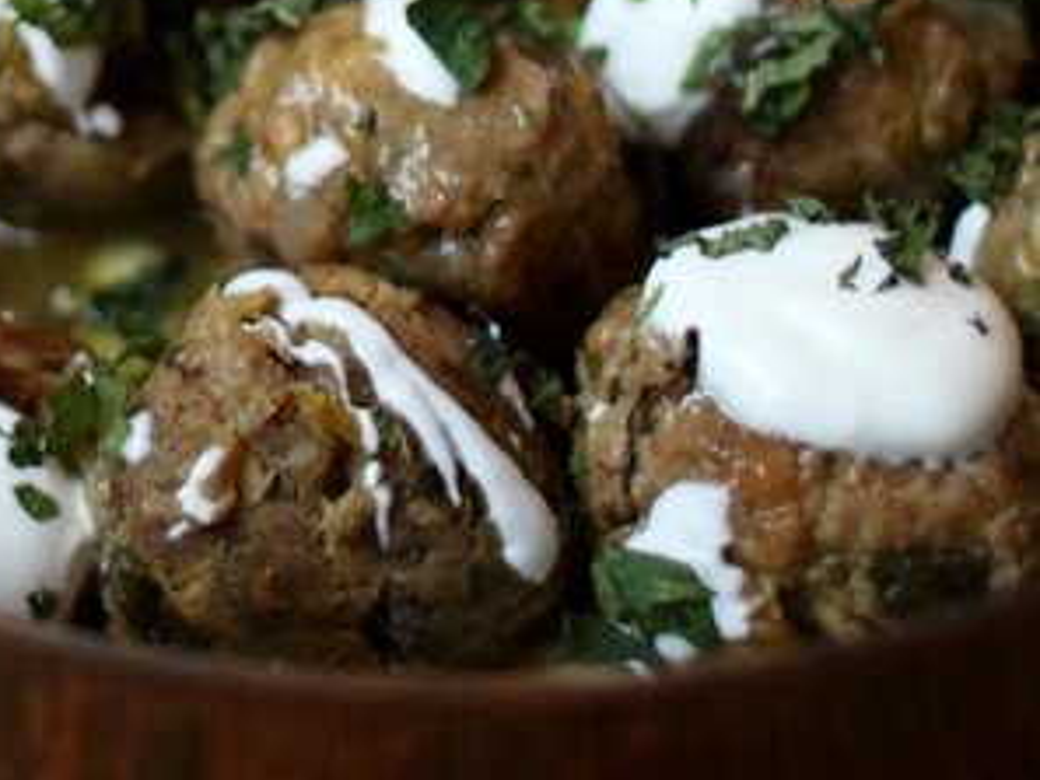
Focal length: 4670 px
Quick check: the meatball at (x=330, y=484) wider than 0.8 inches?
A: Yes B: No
A: Yes
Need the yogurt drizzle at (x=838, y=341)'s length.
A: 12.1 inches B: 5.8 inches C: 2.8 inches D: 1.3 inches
D: 1.3 inches
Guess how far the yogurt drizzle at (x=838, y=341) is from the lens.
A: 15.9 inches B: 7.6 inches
A: 15.9 inches
